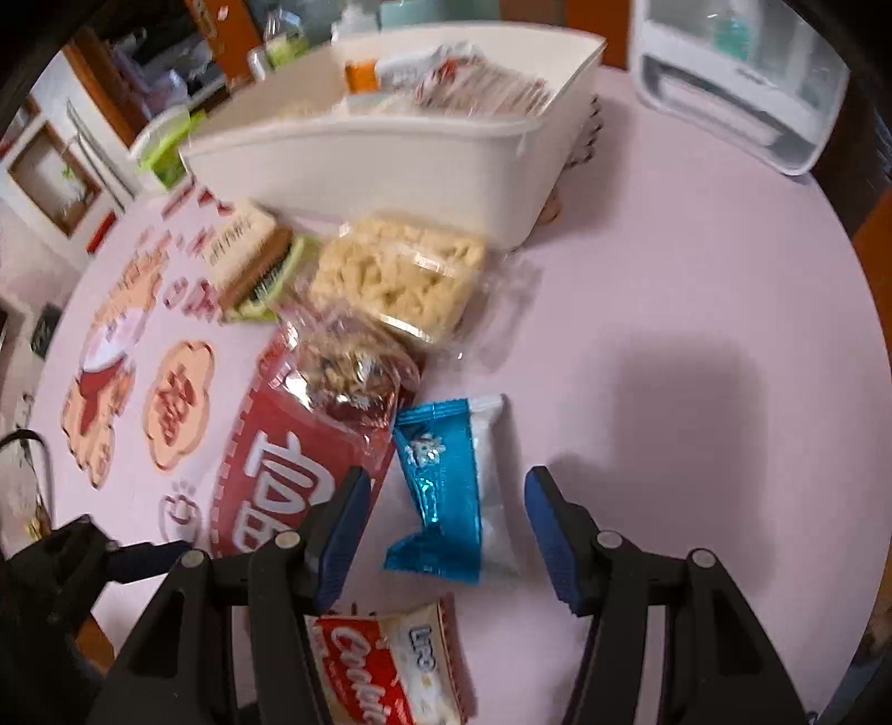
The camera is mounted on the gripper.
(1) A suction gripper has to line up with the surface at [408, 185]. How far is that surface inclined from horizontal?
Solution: about 87 degrees
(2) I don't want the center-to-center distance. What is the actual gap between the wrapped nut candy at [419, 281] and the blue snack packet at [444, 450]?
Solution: about 2.4 centimeters
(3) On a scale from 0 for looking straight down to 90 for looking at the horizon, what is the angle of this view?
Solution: about 25 degrees
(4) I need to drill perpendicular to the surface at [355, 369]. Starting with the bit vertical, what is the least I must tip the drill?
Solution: about 24 degrees
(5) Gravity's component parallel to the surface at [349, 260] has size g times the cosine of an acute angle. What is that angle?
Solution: about 85 degrees
